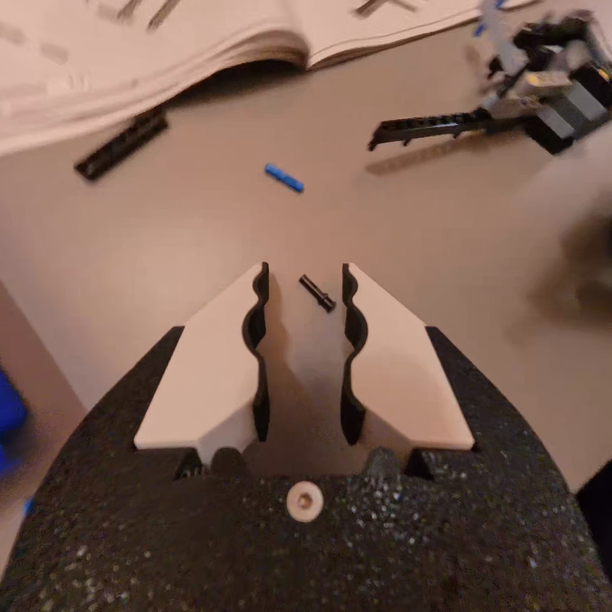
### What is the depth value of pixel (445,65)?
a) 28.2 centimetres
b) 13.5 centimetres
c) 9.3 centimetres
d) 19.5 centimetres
d

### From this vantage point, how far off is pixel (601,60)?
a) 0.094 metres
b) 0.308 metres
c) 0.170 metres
c

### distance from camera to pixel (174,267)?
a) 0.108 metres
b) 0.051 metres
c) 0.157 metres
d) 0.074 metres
c

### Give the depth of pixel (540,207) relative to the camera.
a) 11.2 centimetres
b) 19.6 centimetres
b

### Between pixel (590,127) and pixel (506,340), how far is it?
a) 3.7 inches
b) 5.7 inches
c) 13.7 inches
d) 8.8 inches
b

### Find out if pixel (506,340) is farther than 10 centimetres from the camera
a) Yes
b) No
a

